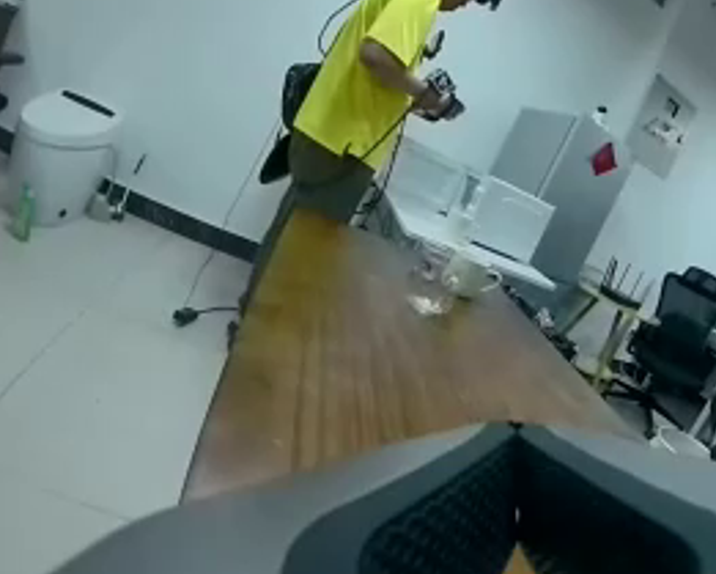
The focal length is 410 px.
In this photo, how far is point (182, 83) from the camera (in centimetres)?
215.3

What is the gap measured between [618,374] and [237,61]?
328.2 cm

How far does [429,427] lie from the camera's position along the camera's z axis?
45.3 cm

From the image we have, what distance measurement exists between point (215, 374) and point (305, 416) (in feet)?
4.242

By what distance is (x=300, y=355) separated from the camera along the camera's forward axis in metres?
0.496

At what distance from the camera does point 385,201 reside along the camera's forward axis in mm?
1769

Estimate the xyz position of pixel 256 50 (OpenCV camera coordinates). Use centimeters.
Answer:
(-61.1, -122.0, 209.4)

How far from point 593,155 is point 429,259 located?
160.1 centimetres

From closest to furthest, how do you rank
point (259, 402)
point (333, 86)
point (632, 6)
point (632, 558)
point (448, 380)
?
point (632, 558) → point (259, 402) → point (448, 380) → point (333, 86) → point (632, 6)

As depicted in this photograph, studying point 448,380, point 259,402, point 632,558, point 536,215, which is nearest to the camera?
point 632,558

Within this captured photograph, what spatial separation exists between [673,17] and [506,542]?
3.188 meters

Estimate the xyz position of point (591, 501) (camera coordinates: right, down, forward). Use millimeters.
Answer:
(41, 44, 69)

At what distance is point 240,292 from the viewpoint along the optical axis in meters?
2.203

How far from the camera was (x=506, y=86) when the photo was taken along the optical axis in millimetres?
2136

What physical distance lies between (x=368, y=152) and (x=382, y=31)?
39.3 cm

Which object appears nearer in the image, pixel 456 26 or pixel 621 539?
pixel 621 539

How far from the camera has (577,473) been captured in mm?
74

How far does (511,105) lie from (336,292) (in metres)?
2.043

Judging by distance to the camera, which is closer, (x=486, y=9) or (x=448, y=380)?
(x=448, y=380)

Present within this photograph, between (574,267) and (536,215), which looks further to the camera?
(574,267)

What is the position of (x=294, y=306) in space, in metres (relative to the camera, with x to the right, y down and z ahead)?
(-0.086, 0.027, 0.600)

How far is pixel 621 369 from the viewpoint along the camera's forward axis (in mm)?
2821

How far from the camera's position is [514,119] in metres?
2.219
